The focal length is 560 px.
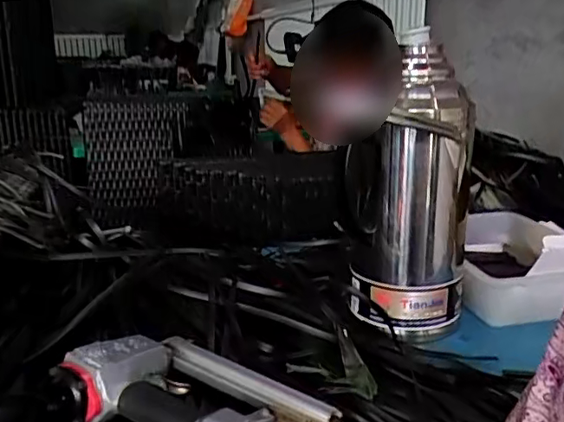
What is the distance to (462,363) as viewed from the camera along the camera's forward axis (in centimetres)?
65.0

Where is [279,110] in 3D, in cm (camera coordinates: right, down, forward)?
(-0.6, -26.4, 146.2)

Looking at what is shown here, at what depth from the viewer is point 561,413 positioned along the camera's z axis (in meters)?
0.237

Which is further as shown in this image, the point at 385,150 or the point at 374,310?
the point at 374,310

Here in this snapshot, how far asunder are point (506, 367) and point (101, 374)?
43.8 cm

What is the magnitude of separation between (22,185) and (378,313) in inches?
25.34

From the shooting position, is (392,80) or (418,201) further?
(392,80)

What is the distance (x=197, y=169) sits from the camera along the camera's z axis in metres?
1.157

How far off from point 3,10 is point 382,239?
2.202 metres

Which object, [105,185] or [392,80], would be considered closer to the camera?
[392,80]

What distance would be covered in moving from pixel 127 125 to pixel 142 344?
3.704ft

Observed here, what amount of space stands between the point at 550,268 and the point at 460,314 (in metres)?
0.128

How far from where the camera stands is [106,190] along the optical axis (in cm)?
162.8

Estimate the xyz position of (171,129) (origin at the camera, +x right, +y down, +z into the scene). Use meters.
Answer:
(-0.325, -0.240, 1.648)

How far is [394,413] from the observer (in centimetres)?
56.1

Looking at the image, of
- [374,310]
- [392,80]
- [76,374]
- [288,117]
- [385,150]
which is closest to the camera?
[76,374]

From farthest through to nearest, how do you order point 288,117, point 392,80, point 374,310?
point 288,117 → point 392,80 → point 374,310

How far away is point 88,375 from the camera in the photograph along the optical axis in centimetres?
51.3

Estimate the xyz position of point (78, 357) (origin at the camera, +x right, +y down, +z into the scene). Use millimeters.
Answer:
(-194, 140, 537)

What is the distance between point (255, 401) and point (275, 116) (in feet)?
3.396

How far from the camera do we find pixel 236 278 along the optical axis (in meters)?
0.810

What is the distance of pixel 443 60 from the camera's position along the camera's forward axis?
65.5cm

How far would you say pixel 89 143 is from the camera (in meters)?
1.637
